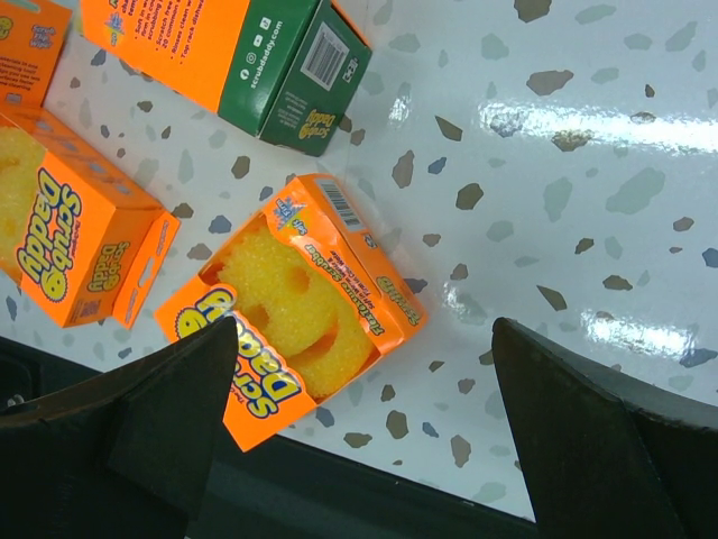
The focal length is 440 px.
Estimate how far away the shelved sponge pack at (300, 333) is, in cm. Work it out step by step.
Actual span ≈ 10.3 cm
Endpoints: (233, 236), (339, 389)
Span in the image = √((339 - 233)² + (389 - 236)²) = 186 px
Distance from the camera = focal length × actual span / span in the image = 440 × 10.3 / 186 = 24.4 cm
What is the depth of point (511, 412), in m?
0.129
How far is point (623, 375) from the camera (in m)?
0.094
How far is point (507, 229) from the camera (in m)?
0.235
